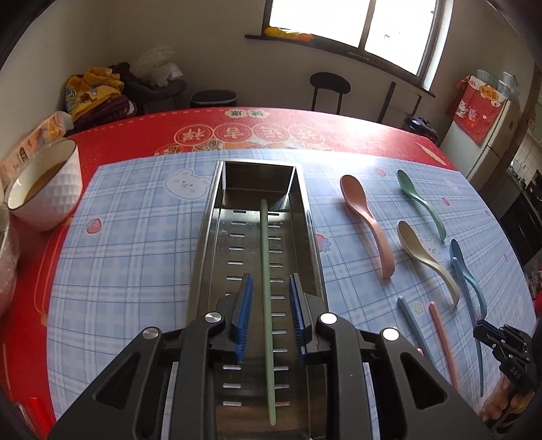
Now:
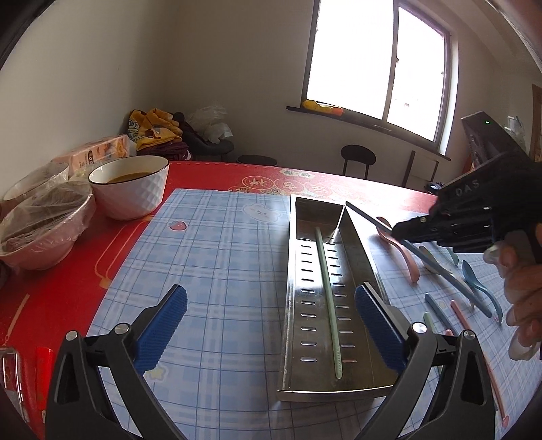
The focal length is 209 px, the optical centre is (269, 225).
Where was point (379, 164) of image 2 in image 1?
[354, 93]
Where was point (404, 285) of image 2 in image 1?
[372, 284]
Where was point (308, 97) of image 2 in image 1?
[271, 24]
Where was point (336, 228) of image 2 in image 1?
[286, 194]
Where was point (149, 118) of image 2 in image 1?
[86, 80]
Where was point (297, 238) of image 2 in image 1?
[224, 219]
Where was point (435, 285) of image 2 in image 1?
[414, 278]
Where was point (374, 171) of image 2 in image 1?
[349, 101]
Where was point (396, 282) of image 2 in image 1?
[362, 280]
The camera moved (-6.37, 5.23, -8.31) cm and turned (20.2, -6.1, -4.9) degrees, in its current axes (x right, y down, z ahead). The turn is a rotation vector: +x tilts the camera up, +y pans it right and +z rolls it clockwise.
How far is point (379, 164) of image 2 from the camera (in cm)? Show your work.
In image 1: (354, 93)
Lens distortion: too large to triangulate
Depth ≈ 133.7 cm
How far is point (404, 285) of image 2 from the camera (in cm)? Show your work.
In image 1: (372, 284)
Lens distortion: too large to triangulate
Depth ≈ 23.0 cm
